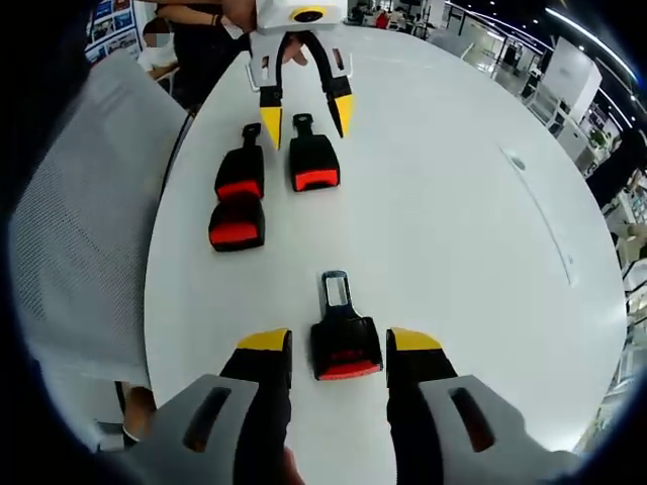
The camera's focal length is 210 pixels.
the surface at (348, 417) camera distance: 127 millimetres
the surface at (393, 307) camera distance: 170 millimetres
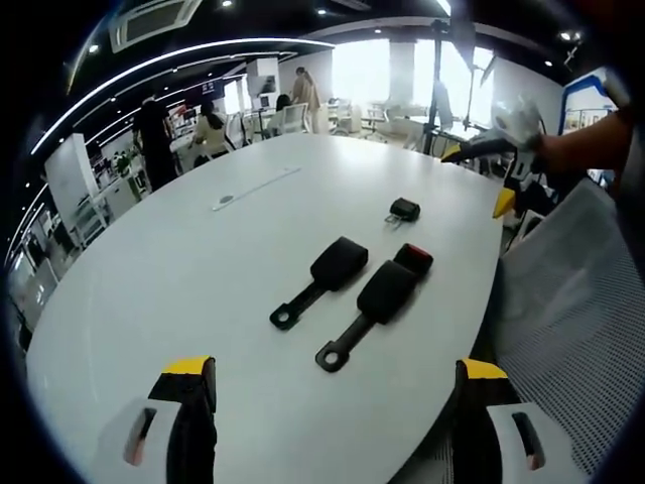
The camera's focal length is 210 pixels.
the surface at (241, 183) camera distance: 524 millimetres
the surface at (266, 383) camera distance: 185 millimetres
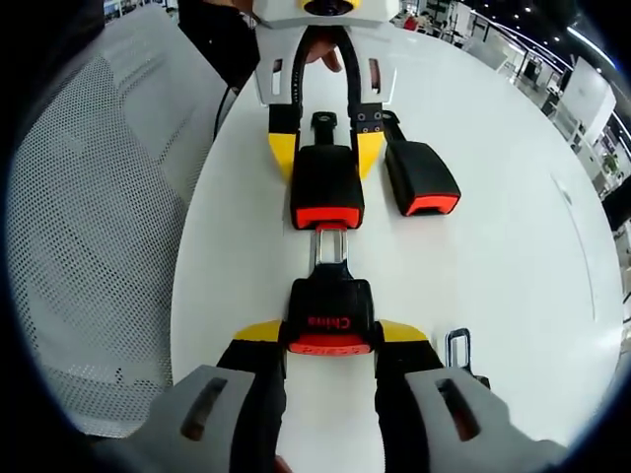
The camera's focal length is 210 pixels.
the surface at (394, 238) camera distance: 151 millimetres
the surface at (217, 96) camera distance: 229 millimetres
